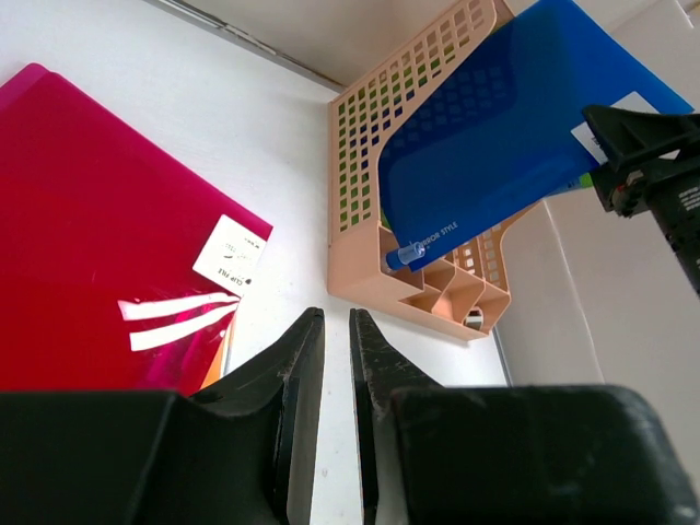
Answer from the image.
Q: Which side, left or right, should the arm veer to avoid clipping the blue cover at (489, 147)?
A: left
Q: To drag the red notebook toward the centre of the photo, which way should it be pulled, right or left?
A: right
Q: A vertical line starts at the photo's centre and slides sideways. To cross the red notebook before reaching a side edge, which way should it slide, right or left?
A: left
